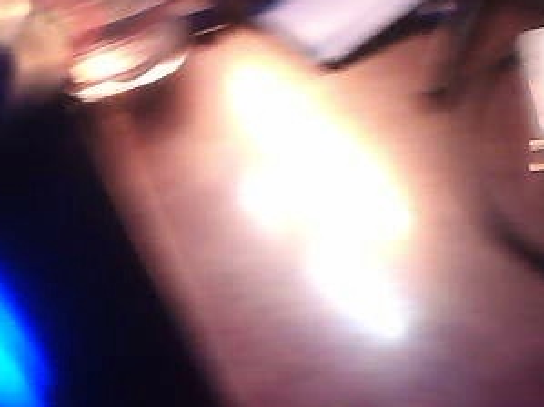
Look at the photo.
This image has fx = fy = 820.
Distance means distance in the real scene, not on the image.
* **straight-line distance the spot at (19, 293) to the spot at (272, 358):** 154 mm
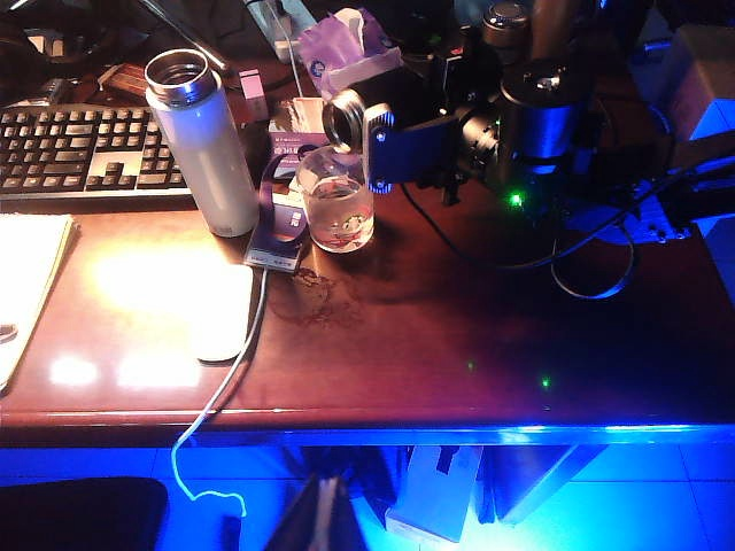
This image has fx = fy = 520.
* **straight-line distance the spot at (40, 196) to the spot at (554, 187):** 570 mm
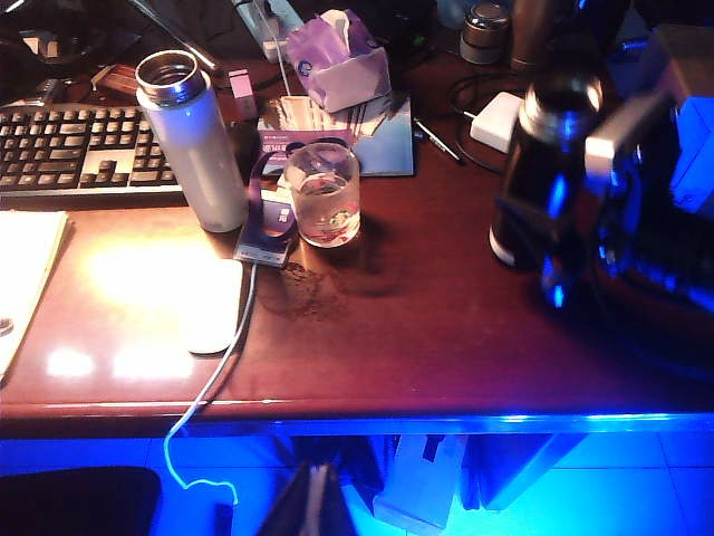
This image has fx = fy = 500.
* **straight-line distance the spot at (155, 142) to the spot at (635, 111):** 543 mm
